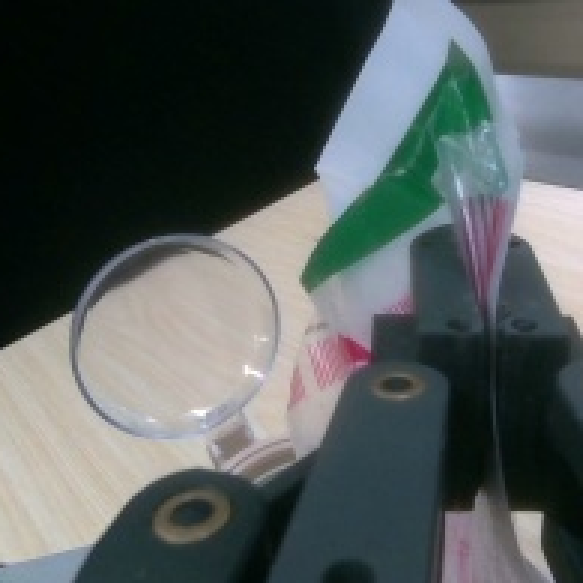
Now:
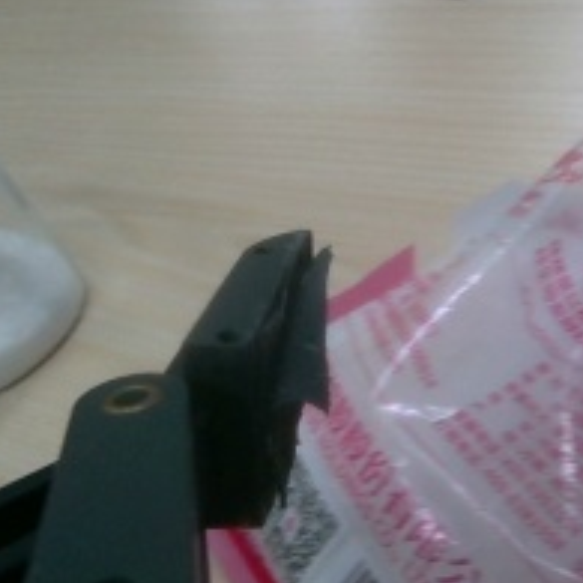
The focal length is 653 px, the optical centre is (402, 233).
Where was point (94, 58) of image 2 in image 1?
hidden
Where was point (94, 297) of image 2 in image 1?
out of view
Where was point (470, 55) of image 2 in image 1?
out of view
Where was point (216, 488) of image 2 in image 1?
on the gripper
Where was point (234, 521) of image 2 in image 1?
on the gripper
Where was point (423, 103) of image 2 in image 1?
out of view
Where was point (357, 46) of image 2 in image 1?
out of view
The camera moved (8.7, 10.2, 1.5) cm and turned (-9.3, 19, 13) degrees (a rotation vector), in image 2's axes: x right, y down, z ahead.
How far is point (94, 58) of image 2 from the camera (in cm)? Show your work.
Match in image 1: hidden, so can't triangulate
Depth ≈ 47.0 cm
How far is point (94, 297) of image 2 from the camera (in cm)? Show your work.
Match in image 1: out of view, so can't triangulate
Depth ≈ 27.4 cm
